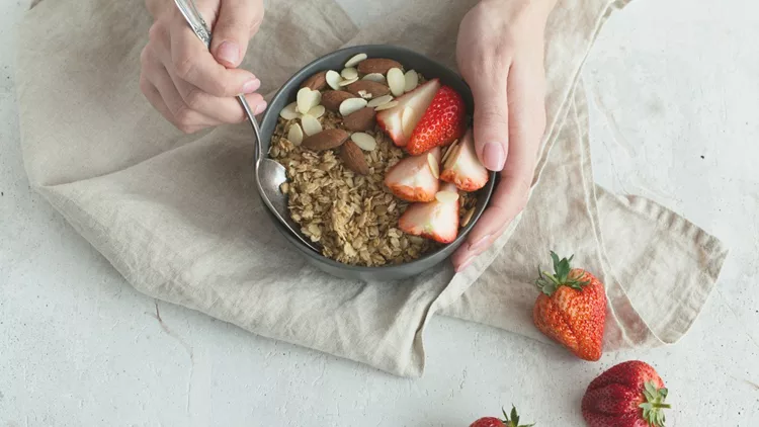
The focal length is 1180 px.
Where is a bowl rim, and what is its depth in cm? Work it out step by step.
Position in the image: (387, 266)
Endpoints: (330, 52), (417, 264)
Size in the image = sqrt((417 - 330)^2 + (264 - 52)^2) = 229 px
Real size: about 12.6 cm
Distance from the camera = focal length * real size / size in the image = 1180 * 12.6 / 229 = 64.9 cm
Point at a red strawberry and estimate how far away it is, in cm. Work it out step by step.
Position in the image: (572, 309)
Endpoints: (552, 252), (591, 360)
Size in the image = sqrt((591 - 552)^2 + (360 - 252)^2) = 115 px
Real size: about 6.5 cm
Distance from the camera = focal length * real size / size in the image = 1180 * 6.5 / 115 = 66.7 cm
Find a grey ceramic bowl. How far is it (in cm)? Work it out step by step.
Position in the image: (338, 65)
Endpoints: (356, 47), (393, 279)
Size in the image = sqrt((393 - 356)^2 + (279 - 47)^2) = 235 px
Real size: about 13.4 cm
Distance from the camera = focal length * real size / size in the image = 1180 * 13.4 / 235 = 67.3 cm
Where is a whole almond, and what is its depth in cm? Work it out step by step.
Position in the image: (377, 66)
Endpoints: (358, 67), (400, 64)
Size in the image = sqrt((400 - 358)^2 + (67 - 64)^2) = 42 px
Real size: about 2.4 cm
Distance from the camera = focal length * real size / size in the image = 1180 * 2.4 / 42 = 67.4 cm
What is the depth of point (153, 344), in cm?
68.7
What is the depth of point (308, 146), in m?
0.657
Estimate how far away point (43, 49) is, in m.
0.733
